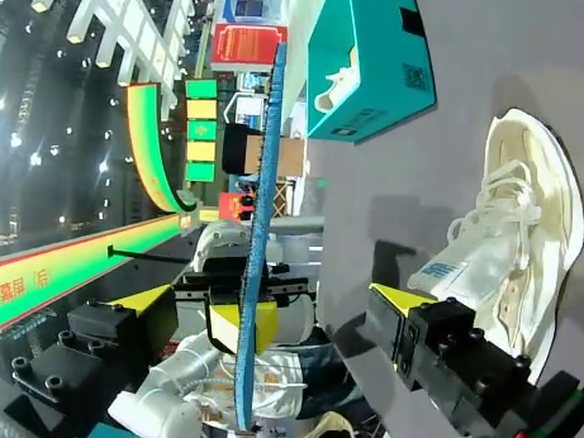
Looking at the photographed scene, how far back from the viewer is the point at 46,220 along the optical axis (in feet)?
12.64

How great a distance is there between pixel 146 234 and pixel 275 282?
8249mm

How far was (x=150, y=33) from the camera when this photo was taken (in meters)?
5.62

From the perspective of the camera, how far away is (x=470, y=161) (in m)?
0.29

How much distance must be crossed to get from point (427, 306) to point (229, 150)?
17.017ft

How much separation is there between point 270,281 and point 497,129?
0.873ft

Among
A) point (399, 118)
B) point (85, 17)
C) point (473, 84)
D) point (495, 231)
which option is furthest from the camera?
point (85, 17)

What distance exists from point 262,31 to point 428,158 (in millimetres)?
7552

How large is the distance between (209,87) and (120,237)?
491.7cm

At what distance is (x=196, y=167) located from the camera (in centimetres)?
720.2

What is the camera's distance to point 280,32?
600.2 cm

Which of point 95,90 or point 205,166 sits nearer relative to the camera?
point 95,90

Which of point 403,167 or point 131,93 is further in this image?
point 131,93

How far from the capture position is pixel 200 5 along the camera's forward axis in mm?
6204

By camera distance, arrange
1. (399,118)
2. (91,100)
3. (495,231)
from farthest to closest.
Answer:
1. (91,100)
2. (399,118)
3. (495,231)

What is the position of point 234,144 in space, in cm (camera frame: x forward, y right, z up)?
(493.5, -108.8, 141.7)

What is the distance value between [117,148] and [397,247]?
759.9cm

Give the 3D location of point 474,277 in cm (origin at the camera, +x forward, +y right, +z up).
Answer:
(13.7, 11.4, -3.9)

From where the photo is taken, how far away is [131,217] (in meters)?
7.12

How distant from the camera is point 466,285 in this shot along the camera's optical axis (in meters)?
0.14

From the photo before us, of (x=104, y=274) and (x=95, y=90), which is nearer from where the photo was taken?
(x=95, y=90)

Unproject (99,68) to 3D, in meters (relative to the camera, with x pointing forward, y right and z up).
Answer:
(4.458, -4.599, 3.522)

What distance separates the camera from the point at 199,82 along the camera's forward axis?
21.581 feet
